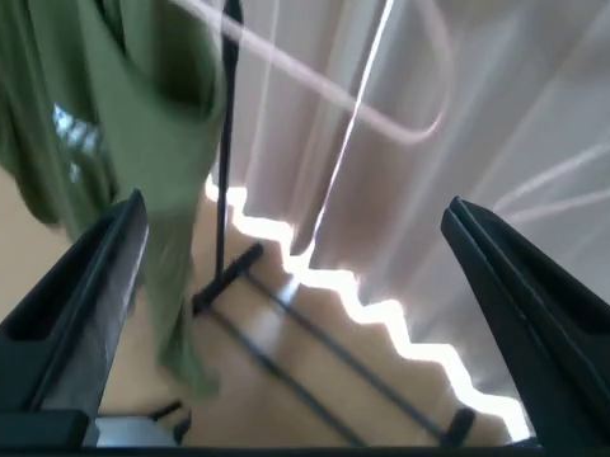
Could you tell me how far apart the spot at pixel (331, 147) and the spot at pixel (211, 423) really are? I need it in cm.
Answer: 75.1cm
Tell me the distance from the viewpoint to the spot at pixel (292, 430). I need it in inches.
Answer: 41.7in
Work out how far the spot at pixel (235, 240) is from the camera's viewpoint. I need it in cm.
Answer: 135.3cm
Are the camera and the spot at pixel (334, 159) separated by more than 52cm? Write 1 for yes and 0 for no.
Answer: 1
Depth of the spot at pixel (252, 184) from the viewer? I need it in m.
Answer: 1.286m
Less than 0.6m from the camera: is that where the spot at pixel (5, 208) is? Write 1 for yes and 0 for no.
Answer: 0
